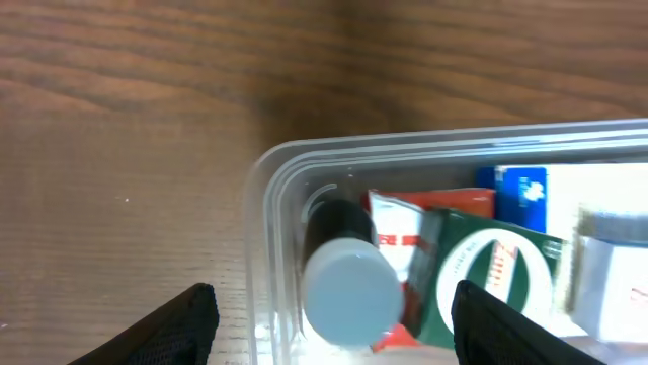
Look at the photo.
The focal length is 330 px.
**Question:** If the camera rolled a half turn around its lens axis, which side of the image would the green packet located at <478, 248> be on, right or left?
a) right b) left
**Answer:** b

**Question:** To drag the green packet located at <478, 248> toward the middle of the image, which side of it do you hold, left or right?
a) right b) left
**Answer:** b

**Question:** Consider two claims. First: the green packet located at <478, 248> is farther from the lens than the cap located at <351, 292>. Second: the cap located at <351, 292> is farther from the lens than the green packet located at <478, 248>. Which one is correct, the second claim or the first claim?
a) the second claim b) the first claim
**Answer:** b

